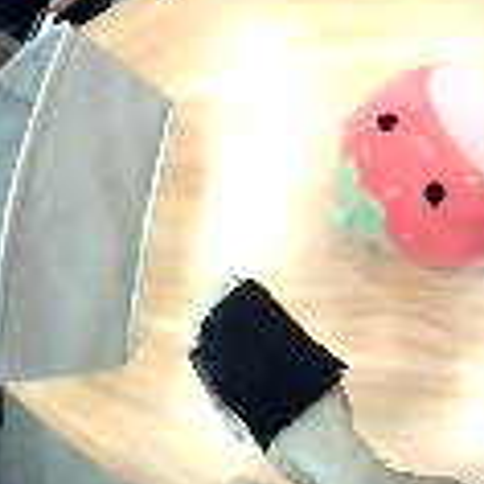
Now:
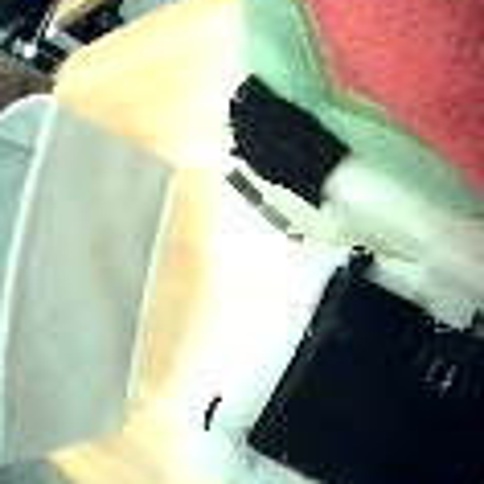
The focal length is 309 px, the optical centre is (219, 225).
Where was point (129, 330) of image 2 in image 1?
[130, 254]
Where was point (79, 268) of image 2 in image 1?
[84, 177]
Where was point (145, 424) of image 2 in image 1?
[147, 357]
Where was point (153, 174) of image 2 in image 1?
[155, 103]
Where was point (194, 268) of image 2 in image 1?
[194, 186]
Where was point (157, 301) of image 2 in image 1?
[158, 226]
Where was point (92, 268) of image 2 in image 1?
[95, 180]
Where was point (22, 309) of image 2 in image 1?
[26, 205]
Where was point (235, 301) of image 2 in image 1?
[236, 208]
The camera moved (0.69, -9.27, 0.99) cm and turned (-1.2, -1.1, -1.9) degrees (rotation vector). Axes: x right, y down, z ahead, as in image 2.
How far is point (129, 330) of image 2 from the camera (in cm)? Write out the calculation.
Same point in image 1: (130, 254)
Lens distortion: too large to triangulate
Depth ≈ 31.9 cm
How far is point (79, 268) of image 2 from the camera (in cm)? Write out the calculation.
Same point in image 1: (84, 177)
Lens distortion: too large to triangulate
Depth ≈ 26.1 cm
